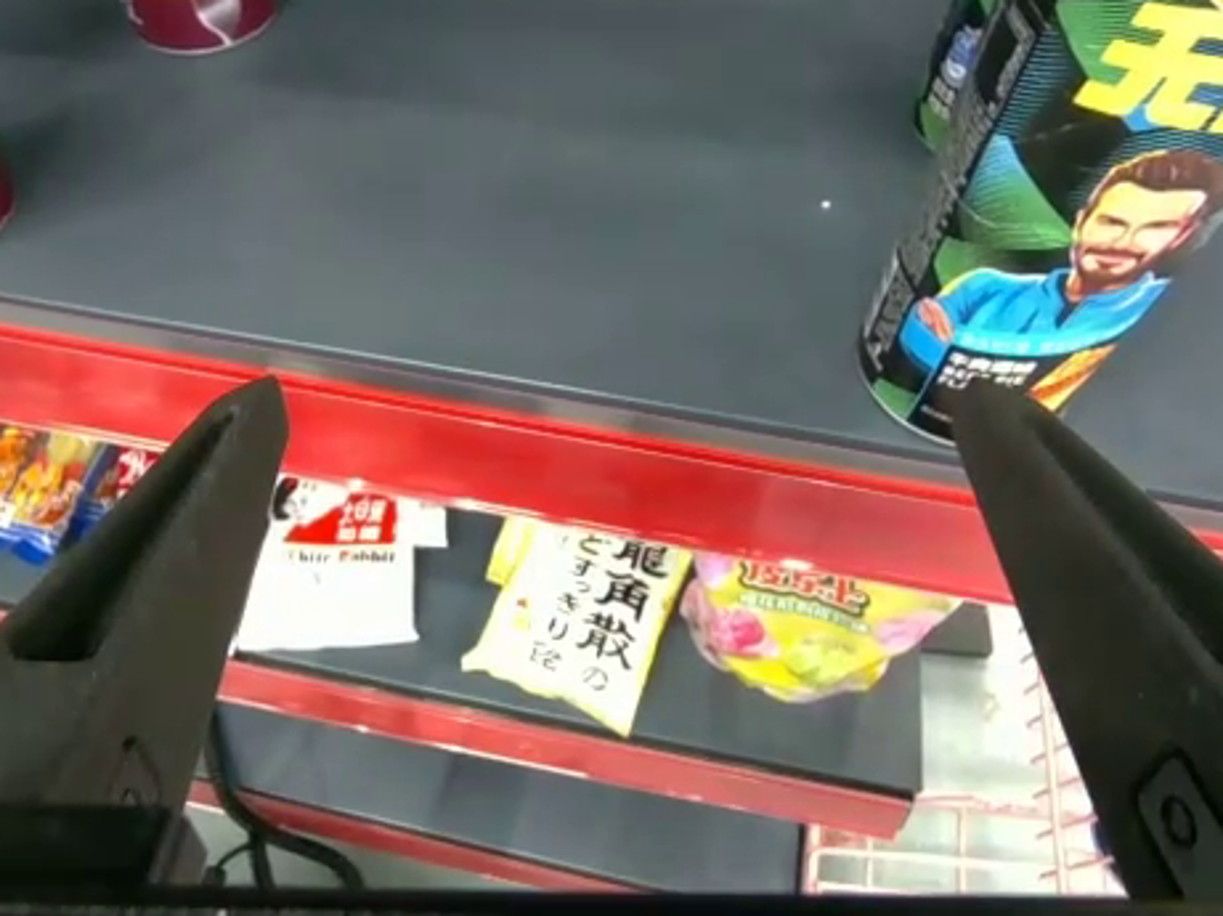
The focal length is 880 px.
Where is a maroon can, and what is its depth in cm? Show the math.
Pixel: (200, 1)
Edges: (128, 6), (274, 6)
Span in pixels = 274 - 128 = 146 px
True span ≈ 6.0 cm
Depth = focal length × true span / span in pixels = 880 × 6.0 / 146 = 36.2 cm
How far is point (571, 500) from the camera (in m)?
0.283
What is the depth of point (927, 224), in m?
0.216
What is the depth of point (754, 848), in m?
0.956
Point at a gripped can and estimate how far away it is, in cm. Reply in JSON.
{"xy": [1163, 65], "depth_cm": 15.5}
